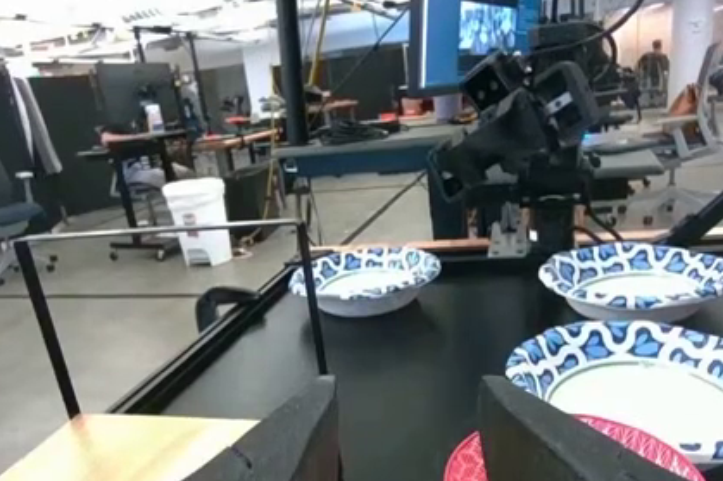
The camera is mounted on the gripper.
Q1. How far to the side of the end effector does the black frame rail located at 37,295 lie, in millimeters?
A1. 235mm left

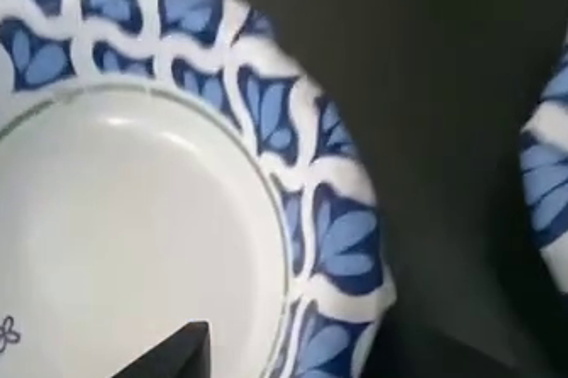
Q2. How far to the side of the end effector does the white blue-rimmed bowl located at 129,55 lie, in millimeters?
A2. 51mm left

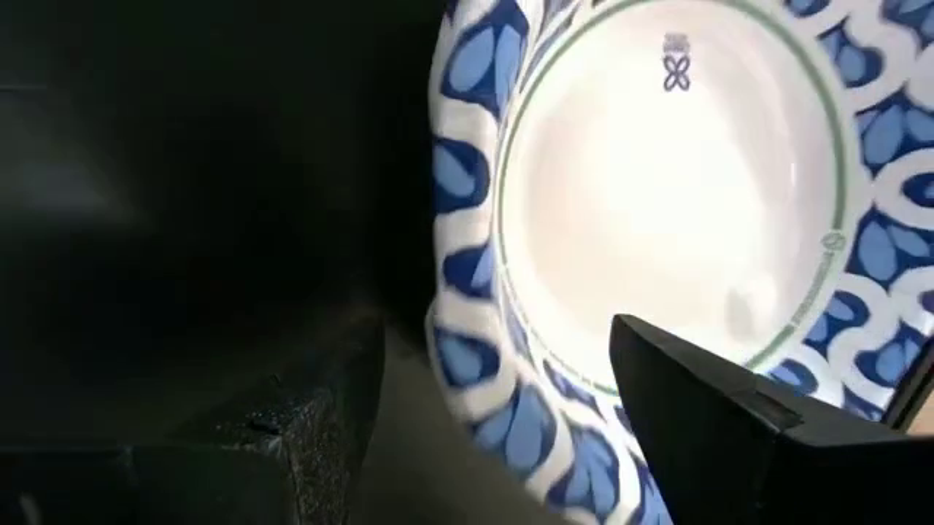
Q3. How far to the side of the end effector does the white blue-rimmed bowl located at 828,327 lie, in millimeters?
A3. 117mm right

